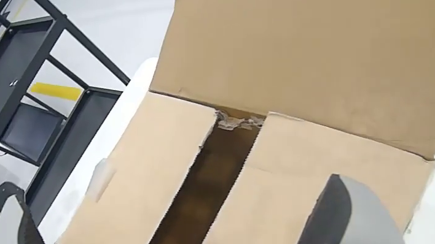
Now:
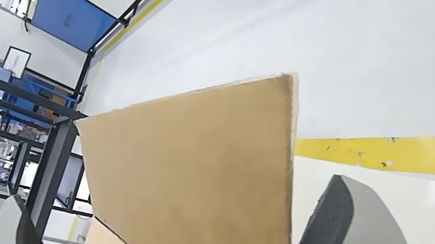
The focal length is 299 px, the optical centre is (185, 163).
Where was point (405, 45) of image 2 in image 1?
hidden
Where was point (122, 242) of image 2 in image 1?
[207, 107]
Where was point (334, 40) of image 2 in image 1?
hidden
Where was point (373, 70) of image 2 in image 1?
hidden
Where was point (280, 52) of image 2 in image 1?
hidden
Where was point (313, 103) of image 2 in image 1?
hidden
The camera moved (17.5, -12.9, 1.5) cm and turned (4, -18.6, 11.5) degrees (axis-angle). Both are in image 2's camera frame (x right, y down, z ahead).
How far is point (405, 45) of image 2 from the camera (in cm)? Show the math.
Same point in image 1: hidden, so can't triangulate
Depth by eye ≈ 87.3 cm
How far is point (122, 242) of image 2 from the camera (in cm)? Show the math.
Same point in image 1: (207, 107)
Lens distortion: small
Without the rotation = (207, 107) rotated by (-4, 18.6, -11.5) degrees = (298, 111)
Shift in x = 298 - 122 = 176 px
Pixels from centre = 298 - 185 = 113 px
Depth = (focal length · move right - pixels from centre · move ahead) / shift = (299 · 17.5 - 113 · 1.5) / 176 = (5232.5 - 169.5) / 176 = 5063 / 176 = 28.8 cm
